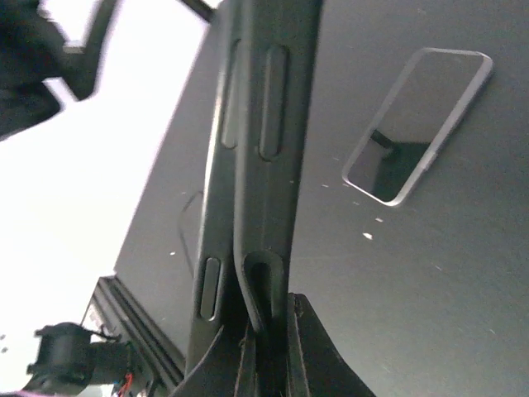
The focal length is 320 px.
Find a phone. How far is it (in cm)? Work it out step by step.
Position in the image: (436, 87)
Edge pixels: (366, 193), (461, 50)
Apparent size = sqrt((461 - 366)**2 + (193 - 50)**2) = 172 px
True size ~ 14.9 cm
Distance = focal length * true size / apparent size = 320 * 14.9 / 172 = 27.7 cm
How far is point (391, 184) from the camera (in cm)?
29.1
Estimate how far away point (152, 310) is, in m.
0.551
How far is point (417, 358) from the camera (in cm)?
23.8
